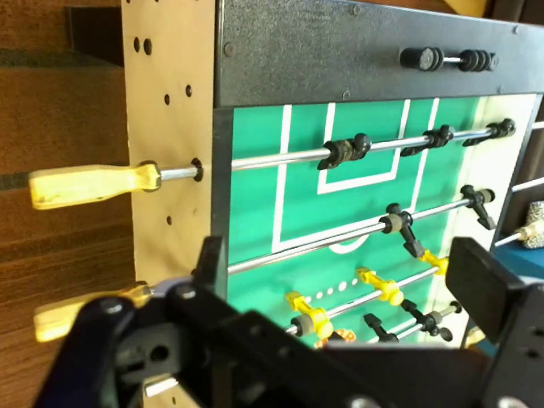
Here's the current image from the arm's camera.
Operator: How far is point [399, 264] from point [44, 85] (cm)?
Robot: About 110.5 cm, straight-line.
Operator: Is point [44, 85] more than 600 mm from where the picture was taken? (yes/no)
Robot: Yes.
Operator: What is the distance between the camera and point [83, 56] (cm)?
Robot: That's 122.6 cm.
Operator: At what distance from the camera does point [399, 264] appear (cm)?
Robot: About 99.5 cm from the camera.
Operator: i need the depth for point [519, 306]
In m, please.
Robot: 0.108 m, roughly.
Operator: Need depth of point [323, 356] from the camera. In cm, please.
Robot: Approximately 8.3 cm.
